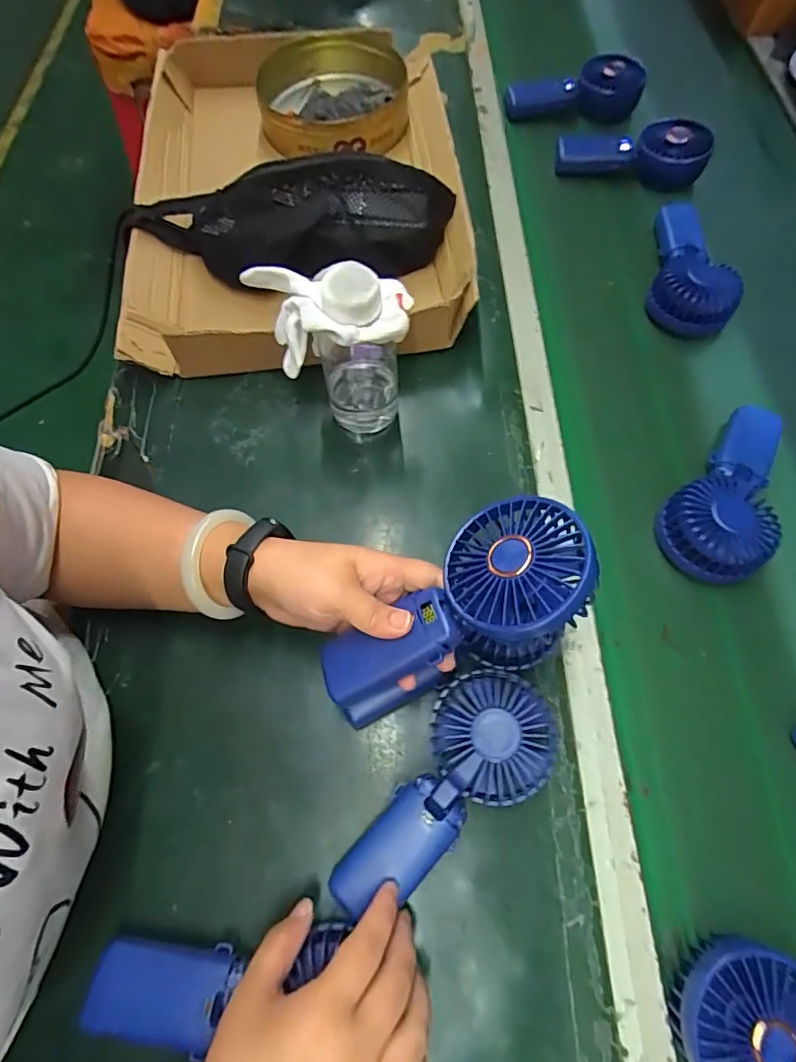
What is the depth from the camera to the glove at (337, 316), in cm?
40.5
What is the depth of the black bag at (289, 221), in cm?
54.1
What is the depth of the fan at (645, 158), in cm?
65.2
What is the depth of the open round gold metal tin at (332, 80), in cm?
65.3
